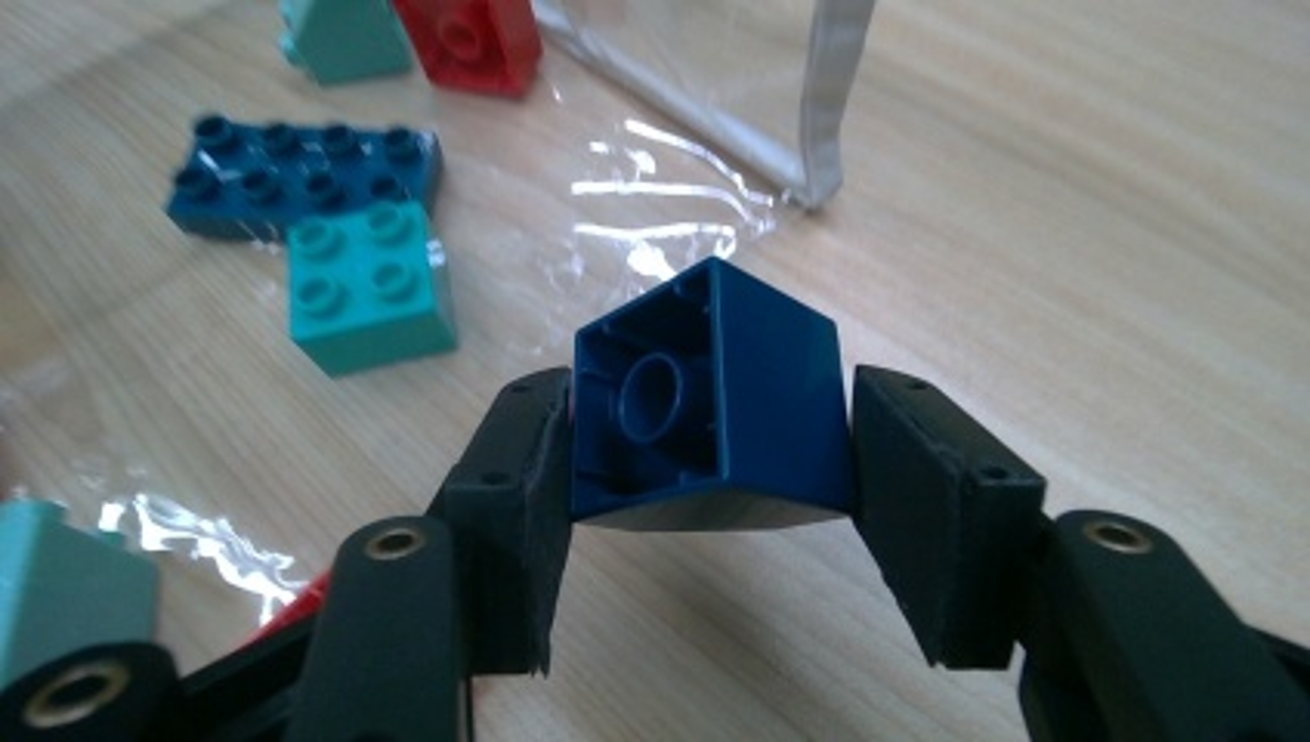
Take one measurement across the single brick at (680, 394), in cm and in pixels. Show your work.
True size ≈ 4.0 cm
Edges: (570, 394), (841, 394)
Apparent size = 841 − 570 = 271 px
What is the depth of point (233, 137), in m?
0.172
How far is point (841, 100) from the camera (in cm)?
14.8
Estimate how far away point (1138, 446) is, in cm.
15.1
